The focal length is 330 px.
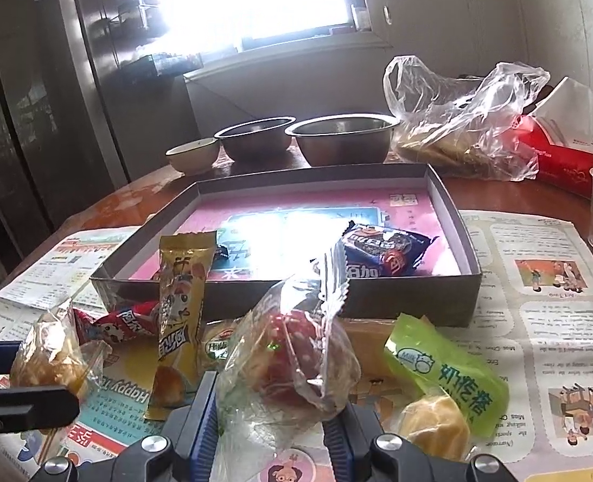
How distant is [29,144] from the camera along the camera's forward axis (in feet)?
3.143

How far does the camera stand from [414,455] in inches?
2.55

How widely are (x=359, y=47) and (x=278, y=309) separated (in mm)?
1423

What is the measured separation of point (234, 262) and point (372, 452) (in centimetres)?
23.5

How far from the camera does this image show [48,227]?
1145 millimetres

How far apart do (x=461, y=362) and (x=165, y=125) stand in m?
1.351

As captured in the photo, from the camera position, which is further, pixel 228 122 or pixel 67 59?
pixel 228 122

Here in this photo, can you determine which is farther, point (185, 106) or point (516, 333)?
point (185, 106)

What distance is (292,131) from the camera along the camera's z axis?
1.656 ft

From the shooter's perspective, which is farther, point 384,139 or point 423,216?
point 384,139

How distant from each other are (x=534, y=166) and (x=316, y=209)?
30.7cm

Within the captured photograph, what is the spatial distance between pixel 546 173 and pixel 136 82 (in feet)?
3.837

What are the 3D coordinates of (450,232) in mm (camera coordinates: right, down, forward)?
(131, -11, 263)

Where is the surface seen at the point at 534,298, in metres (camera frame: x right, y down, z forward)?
(0.180, 0.034, 0.202)

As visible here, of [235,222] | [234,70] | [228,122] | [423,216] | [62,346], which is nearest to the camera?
[62,346]

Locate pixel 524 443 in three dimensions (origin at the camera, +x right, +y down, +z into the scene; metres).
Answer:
(0.118, 0.094, 0.114)

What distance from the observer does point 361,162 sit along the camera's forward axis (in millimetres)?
451

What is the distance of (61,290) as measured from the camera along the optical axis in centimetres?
32.8

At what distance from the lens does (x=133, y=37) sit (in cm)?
92.4

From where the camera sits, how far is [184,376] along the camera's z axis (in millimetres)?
165

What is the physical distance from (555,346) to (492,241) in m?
0.131

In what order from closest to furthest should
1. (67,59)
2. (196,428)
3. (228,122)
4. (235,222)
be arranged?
1. (196,428)
2. (235,222)
3. (67,59)
4. (228,122)

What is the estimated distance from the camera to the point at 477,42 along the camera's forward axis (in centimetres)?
107.6
